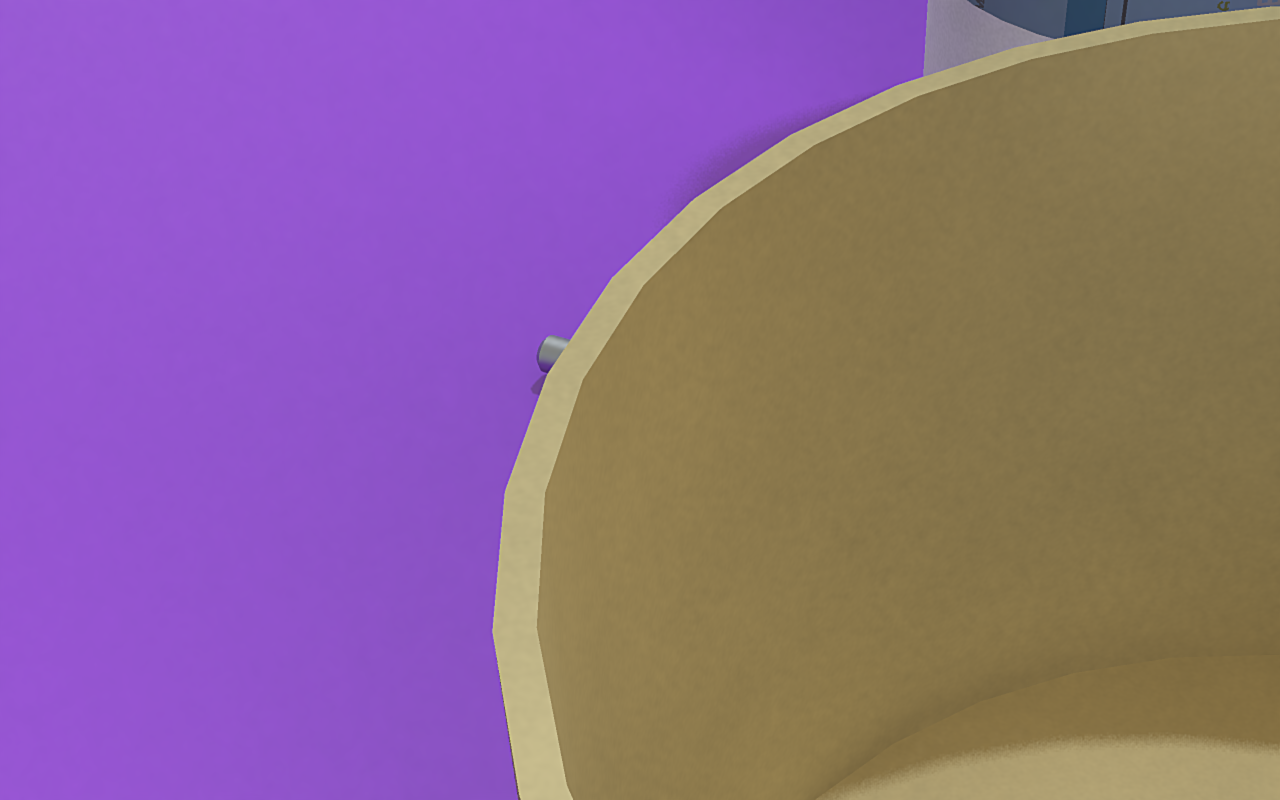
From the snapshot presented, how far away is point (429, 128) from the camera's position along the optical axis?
0.382 metres

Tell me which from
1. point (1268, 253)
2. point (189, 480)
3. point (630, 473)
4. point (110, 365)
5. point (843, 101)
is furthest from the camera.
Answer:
point (843, 101)

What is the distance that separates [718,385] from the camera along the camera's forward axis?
180 mm

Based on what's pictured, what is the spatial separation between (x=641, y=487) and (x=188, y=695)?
0.111 m

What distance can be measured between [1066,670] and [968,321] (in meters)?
0.063

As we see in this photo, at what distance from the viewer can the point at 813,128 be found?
0.594 ft

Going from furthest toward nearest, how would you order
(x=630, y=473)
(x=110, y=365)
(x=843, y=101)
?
(x=843, y=101) → (x=110, y=365) → (x=630, y=473)

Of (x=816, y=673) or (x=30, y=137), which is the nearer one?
(x=816, y=673)

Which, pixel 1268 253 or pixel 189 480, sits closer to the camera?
pixel 1268 253

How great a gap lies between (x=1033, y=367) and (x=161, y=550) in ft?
0.447

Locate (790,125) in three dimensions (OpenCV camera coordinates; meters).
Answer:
(0.030, -0.055, 0.378)

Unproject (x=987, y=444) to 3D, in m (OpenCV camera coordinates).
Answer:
(0.041, 0.005, 0.218)

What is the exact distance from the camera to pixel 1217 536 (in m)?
0.237

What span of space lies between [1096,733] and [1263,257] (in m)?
0.065

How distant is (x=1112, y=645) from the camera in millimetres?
246

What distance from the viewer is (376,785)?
241mm

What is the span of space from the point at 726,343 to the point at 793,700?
0.185 feet

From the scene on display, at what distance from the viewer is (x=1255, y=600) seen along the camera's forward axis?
24.3 centimetres

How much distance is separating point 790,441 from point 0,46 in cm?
28.8

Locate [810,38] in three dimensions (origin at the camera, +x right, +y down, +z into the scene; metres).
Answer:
(0.037, -0.079, 0.409)

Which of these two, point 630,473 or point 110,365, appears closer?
point 630,473

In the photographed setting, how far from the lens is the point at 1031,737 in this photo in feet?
0.783

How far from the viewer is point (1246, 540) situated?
9.35 inches
